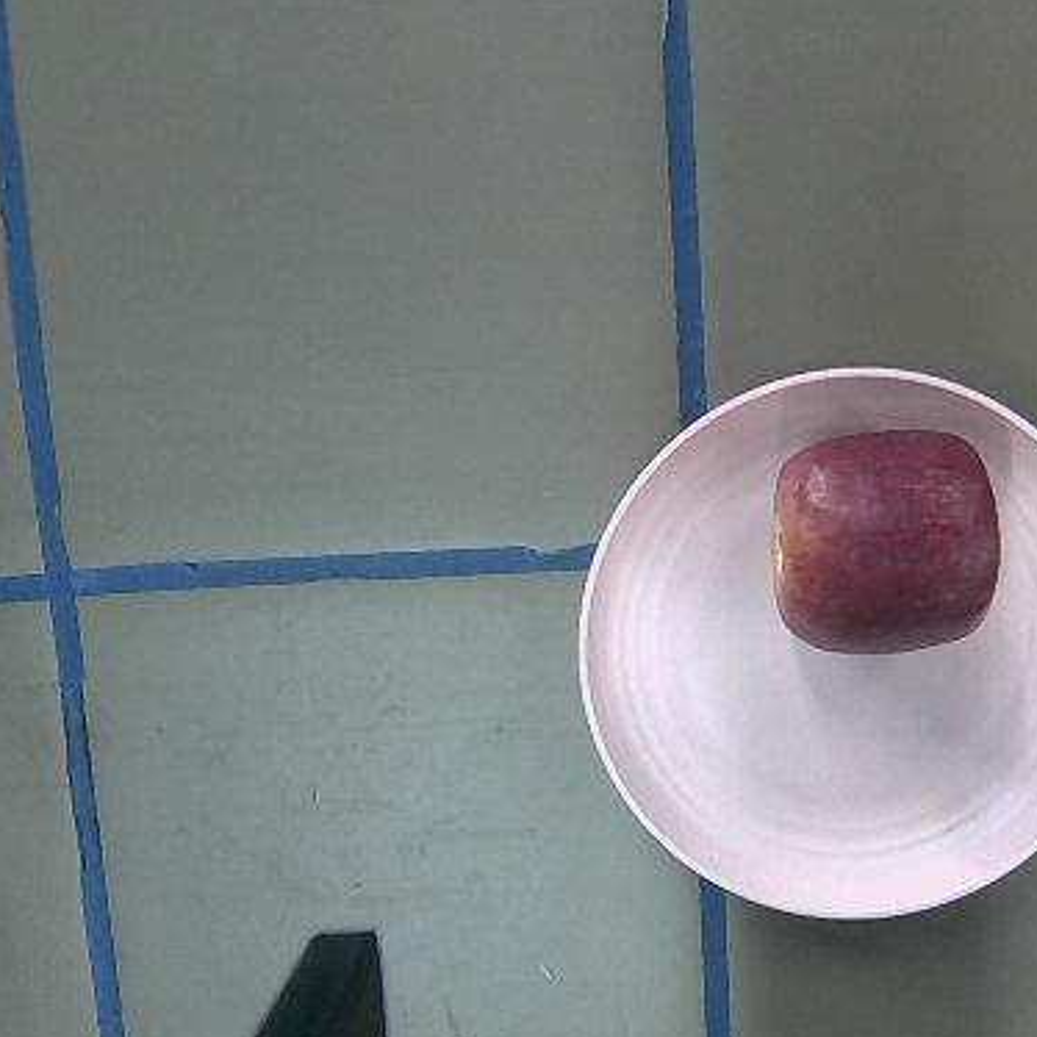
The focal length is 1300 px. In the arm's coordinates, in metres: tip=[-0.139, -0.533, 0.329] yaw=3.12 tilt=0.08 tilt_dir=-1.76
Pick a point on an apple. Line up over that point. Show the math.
Apple: pixel (885, 550)
Where the gripper would land: (718, 644)
Error right in the image: about 0.050 m
Error up in the image: about 0.038 m
Image right, in the arm's axes = (cos(yaw), sin(yaw)) = (cos(3.12), sin(3.12)) = (-1.000, 0.022)
Image up, in the arm's axes = (-sin(yaw), cos(yaw)) = (-0.022, -1.000)
Move = error right * image right + error up * image up = 0.050 * (-1.000, 0.022) + 0.038 * (-0.022, -1.000) = (-0.051, -0.037) m
Goal = tip + move = (-0.139, -0.533) + (-0.051, -0.037) = (-0.190, -0.570) m
Distance to move = sqrt((-0.051)^2 + (-0.037)^2) = 0.063 m
Lined up to begin with (within 0.02 m)? 0.063 >= 0.02, so no
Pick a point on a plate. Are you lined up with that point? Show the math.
Plate: pixel (830, 786)
Where the gripper would land: (718, 644)
Error right in the image: about 0.042 m
Error up in the image: about -0.054 m
Image right, in the arm's axes = (cos(yaw), sin(yaw)) = (cos(3.12), sin(3.12)) = (-1.000, 0.022)
Image up, in the arm's axes = (-sin(yaw), cos(yaw)) = (-0.022, -1.000)
Move = error right * image right + error up * image up = 0.042 * (-1.000, 0.022) + (-0.054) * (-0.022, -1.000) = (-0.041, 0.055) m
Goal = tip + move = (-0.139, -0.533) + (-0.041, 0.055) = (-0.180, -0.478) m
Distance to move = sqrt((-0.041)^2 + 0.055^2) = 0.069 m
Lined up (within 0.02 m)? 0.069 >= 0.02, so no
